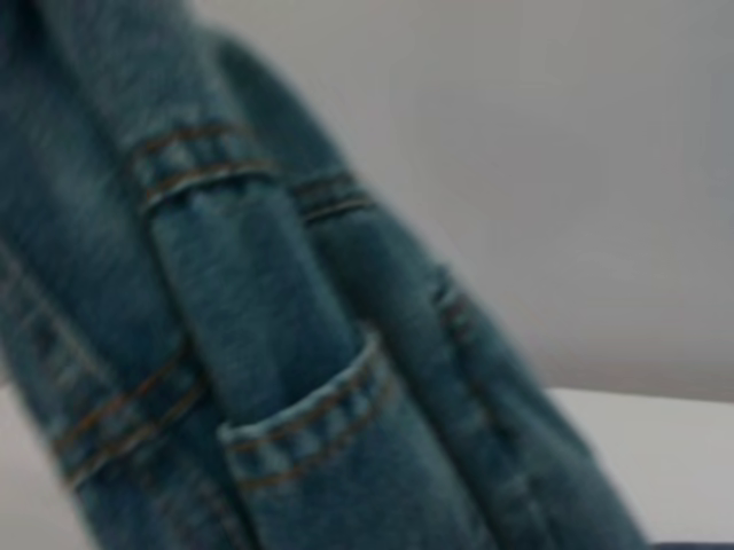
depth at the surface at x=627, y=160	0.325 m.
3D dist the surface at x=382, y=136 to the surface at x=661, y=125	0.158 m.
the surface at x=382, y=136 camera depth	0.408 m.
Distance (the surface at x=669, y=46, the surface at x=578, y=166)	0.068 m.
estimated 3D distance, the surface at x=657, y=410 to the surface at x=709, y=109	0.147 m.
